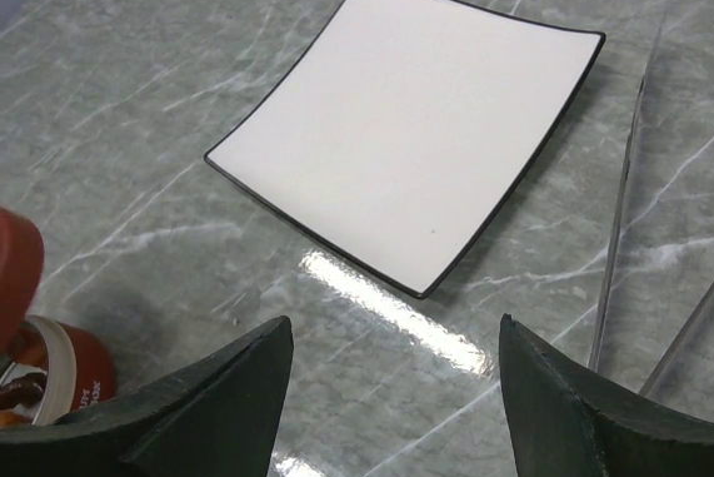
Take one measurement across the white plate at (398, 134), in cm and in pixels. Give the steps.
True span ~ 21.0 cm
Edge pixels: (314, 236), (476, 7)
Span in pixels = sqrt((476 - 314)**2 + (236 - 7)**2) = 281 px
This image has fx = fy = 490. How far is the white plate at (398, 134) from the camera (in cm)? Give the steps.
Distance from the camera = focal length * true span / span in pixels = 490 * 21.0 / 281 = 36.6 cm
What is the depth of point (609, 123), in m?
0.33
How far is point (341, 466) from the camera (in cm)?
29.1
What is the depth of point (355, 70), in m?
0.38
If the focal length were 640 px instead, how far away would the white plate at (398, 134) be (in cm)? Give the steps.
Distance from the camera = focal length * true span / span in pixels = 640 * 21.0 / 281 = 47.8 cm
